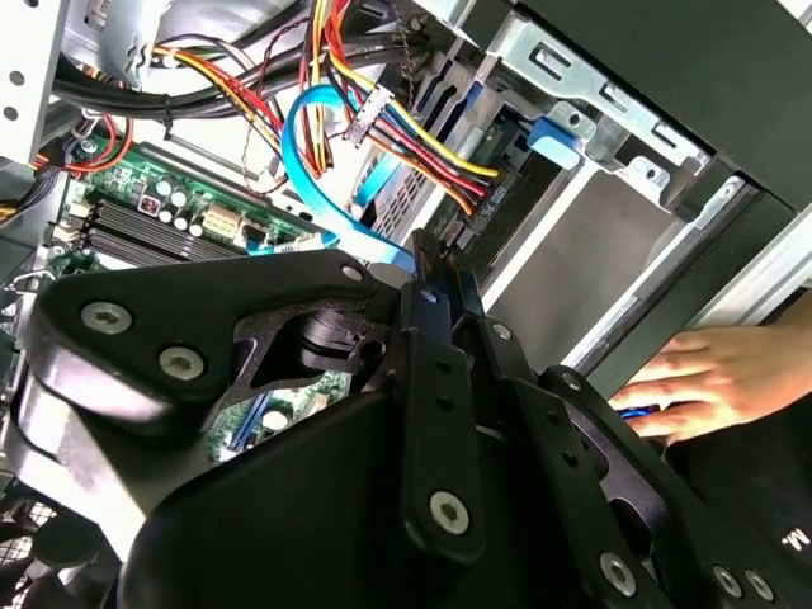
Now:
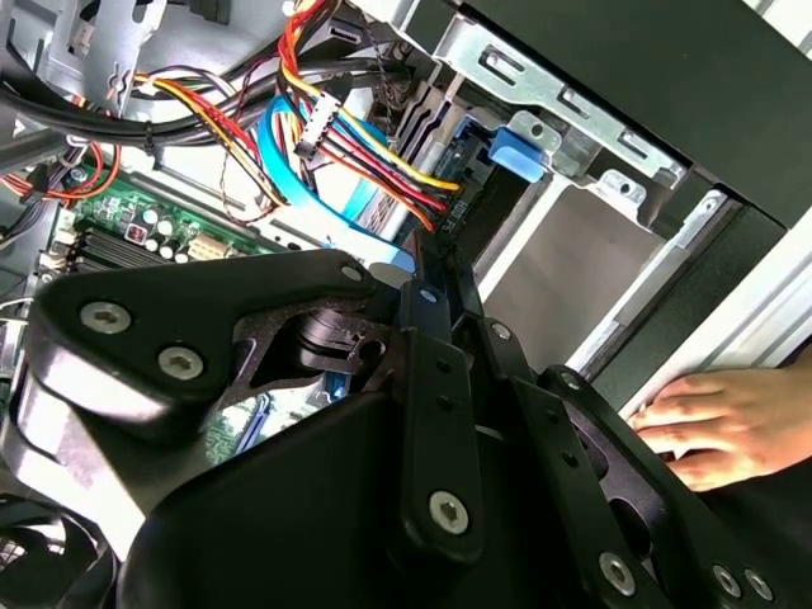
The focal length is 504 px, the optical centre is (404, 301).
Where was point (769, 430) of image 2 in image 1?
[750, 382]
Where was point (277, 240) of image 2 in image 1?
[289, 209]
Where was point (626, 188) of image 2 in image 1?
[651, 173]
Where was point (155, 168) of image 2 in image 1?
[166, 137]
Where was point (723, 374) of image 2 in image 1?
[709, 332]
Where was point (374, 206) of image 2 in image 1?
[399, 182]
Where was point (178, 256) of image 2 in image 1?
[192, 228]
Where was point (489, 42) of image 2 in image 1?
[540, 39]
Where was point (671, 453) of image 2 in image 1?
[657, 405]
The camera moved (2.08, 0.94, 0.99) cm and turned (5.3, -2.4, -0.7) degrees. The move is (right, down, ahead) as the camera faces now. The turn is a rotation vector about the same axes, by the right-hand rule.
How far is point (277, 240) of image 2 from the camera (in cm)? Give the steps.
Same point in image 1: (289, 209)
Lens distortion: small
Corrected for the turn = (289, 209) rotated by (-5.3, 2.4, 0.7) degrees = (313, 256)
Shift in x = 313 − 277 = 36 px
Pixels from centre = 313 − 404 = -91 px
Depth = (focal length × move right − pixels from centre × move ahead) / shift = (504 × 2.08 − (-91) × 0.99) / 36 = (1048.32 − (-90.09)) / 36 = 1138.41 / 36 = 31.6 cm
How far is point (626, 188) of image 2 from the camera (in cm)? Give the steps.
Same point in image 1: (651, 173)
Lens distortion: small
Corrected for the turn = (651, 173) rotated by (-5.3, 2.4, 0.7) degrees = (674, 223)
Shift in x = 674 − 626 = 48 px
Pixels from centre = 674 − 404 = 270 px
Depth = (focal length × move right − pixels from centre × move ahead) / shift = (504 × 2.08 − 270 × 0.99) / 48 = (1048.32 − 267.3) / 48 = 781.02 / 48 = 16.3 cm
